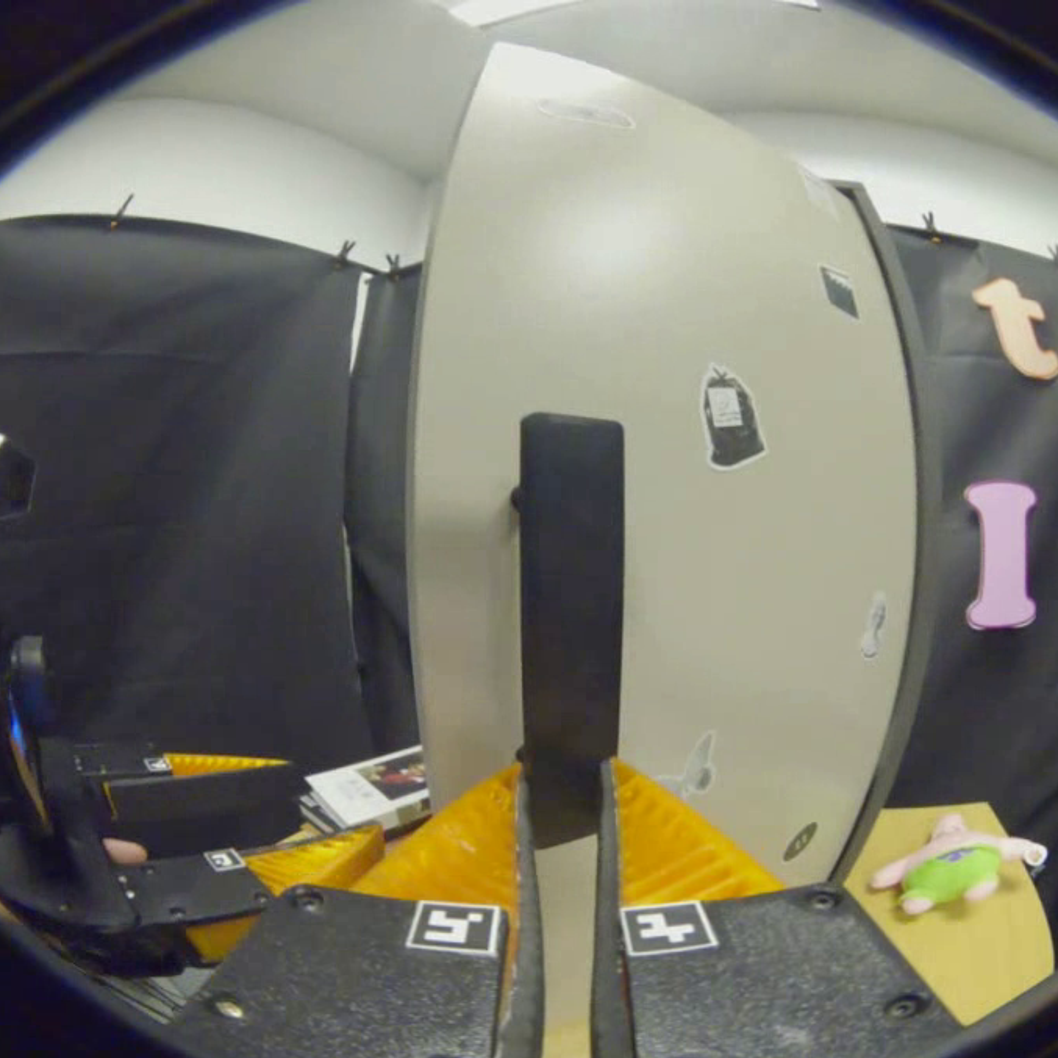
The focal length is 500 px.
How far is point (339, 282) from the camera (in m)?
0.825
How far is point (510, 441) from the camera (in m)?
0.137
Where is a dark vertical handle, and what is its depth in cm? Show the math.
Pixel: (571, 447)
Edges: (522, 631), (621, 631)
Apparent size = 621 - 522 = 99 px
Real size ≈ 2.4 cm
Distance = focal length * real size / apparent size = 500 * 2.4 / 99 = 12.1 cm
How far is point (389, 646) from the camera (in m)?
1.147
